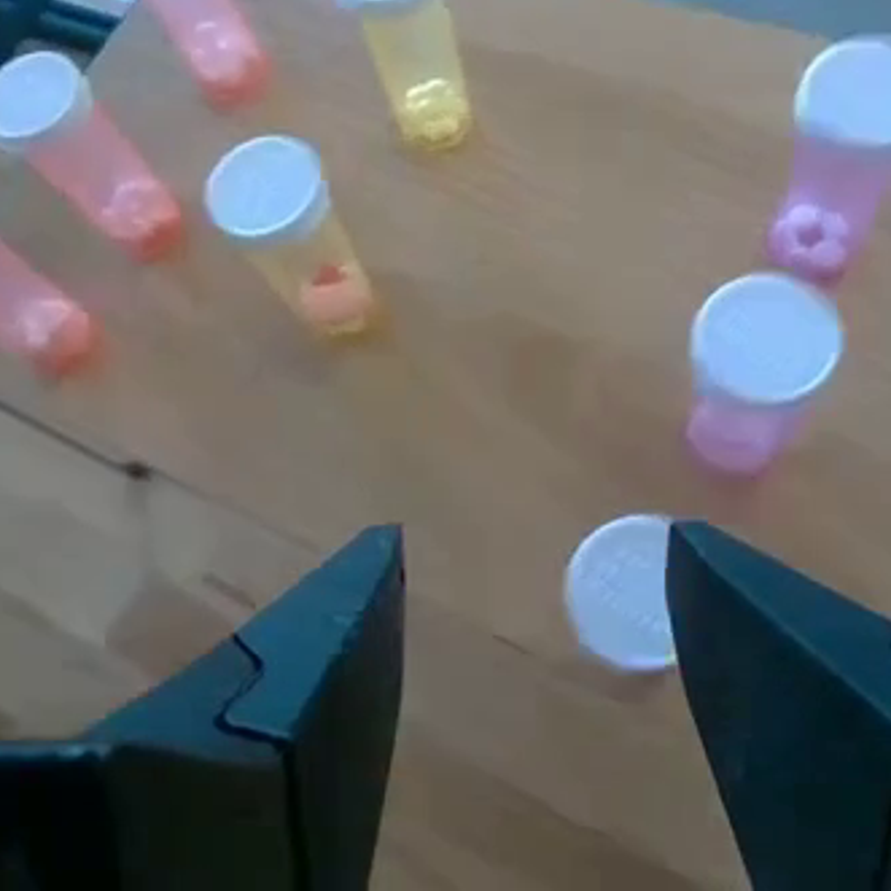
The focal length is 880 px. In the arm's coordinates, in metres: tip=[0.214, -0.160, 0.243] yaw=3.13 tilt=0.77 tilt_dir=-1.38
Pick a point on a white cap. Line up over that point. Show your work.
White cap: at (763, 335)
Going straight down, the gripper lands at: (580, 615)
Offset right in the image ≈ 0.036 m
Offset up in the image ≈ 0.050 m
Image right, in the arm's axes = (cos(yaw), sin(yaw)) = (cos(3.13), sin(3.13)) = (-1.000, 0.012)
Image up, in the arm's axes = (-sin(yaw), cos(yaw)) = (-0.012, -1.000)
Move = offset right × image right + offset up × image up = 0.036 × (-1.000, 0.012) + 0.050 × (-0.012, -1.000) = (-0.037, -0.050) m
Target = tip + move = (0.214, -0.160) + (-0.037, -0.050) = (0.177, -0.210) m
Distance to move = √((-0.037)² + (-0.050)²) = 0.062 m
Lined up already (within 0.02 m)? 0.062 ≥ 0.02, so no
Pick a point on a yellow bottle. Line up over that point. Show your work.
Yellow bottle: at (267, 189)
Going straight down, the gripper lands at: (580, 615)
Offset right in the image ≈ -0.064 m
Offset up in the image ≈ 0.094 m
Image right, in the arm's axes = (cos(yaw), sin(yaw)) = (cos(3.13), sin(3.13)) = (-1.000, 0.012)
Image up, in the arm's axes = (-sin(yaw), cos(yaw)) = (-0.012, -1.000)
Move = offset right × image right + offset up × image up = -0.064 × (-1.000, 0.012) + 0.094 × (-0.012, -1.000) = (0.063, -0.095) m
Target = tip + move = (0.214, -0.160) + (0.063, -0.095) = (0.277, -0.255) m
Distance to move = √(0.063² + (-0.095)²) = 0.114 m
Lined up already (within 0.02 m)? 0.114 ≥ 0.02, so no
